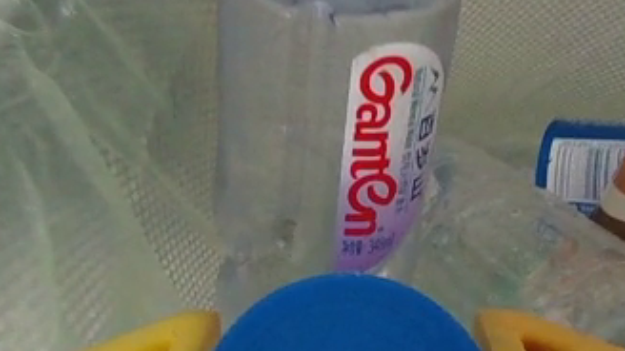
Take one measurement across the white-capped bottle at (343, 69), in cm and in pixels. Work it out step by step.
True span: about 4.9 cm
Endpoints: (220, 67), (447, 71)
Span in pixels = sqrt((447 - 220)^2 + (71 - 67)^2) = 227 px
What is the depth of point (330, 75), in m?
0.149
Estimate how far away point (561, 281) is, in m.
0.183
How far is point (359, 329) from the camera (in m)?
0.071
